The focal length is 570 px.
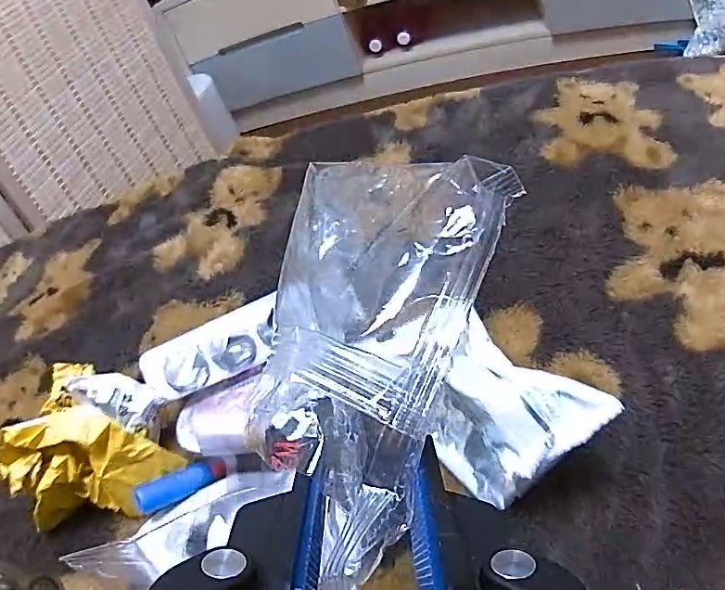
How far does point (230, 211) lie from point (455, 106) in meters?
0.198

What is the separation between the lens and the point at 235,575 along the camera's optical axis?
73 millimetres

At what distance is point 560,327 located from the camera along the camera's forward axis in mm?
252

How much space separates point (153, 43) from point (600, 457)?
1104mm

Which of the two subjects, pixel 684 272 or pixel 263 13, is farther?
pixel 263 13

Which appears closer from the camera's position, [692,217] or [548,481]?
[548,481]

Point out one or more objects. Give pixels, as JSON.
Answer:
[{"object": "clear zip bag", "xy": [381, 302]}]

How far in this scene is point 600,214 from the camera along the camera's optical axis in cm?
29.6

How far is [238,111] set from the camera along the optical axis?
1576 millimetres

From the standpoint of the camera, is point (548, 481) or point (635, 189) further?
point (635, 189)

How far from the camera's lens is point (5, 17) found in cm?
69.1

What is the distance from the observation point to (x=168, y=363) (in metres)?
0.265

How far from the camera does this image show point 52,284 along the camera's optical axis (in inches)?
18.32

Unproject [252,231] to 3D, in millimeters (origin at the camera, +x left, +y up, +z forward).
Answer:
(78, 46, 401)

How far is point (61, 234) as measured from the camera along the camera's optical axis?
540 millimetres

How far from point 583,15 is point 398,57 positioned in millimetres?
510

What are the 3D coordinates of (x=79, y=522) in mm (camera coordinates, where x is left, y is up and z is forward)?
(150, -119, 258)

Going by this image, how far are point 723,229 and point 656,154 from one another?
8.1 cm
